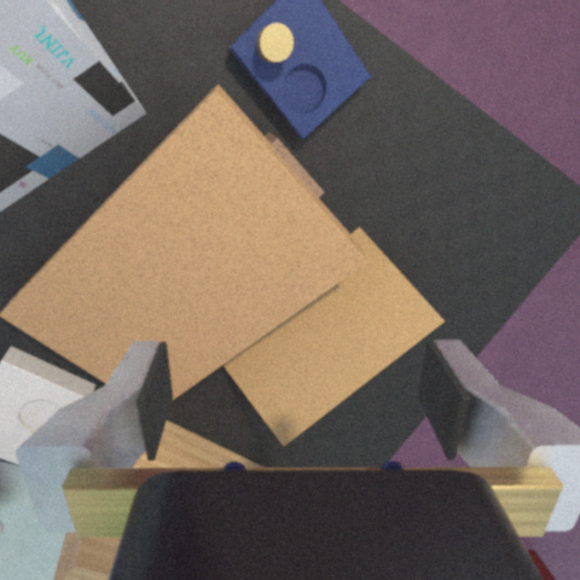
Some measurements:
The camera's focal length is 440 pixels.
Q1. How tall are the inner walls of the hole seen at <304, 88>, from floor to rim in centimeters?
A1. 0.6

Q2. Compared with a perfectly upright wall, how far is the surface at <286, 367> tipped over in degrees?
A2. 52

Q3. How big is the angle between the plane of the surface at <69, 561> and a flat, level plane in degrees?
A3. 89

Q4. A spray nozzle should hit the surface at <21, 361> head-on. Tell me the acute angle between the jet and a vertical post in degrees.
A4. 89

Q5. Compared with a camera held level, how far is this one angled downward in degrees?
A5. 61

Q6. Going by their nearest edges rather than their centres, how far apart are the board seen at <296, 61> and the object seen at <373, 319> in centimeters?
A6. 8.4

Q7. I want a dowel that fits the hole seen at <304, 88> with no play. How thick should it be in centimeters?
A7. 2.8

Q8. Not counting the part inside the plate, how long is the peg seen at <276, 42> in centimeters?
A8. 1.6

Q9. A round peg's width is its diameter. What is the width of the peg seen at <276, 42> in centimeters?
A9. 1.9

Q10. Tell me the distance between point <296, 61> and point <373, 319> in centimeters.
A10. 18.5

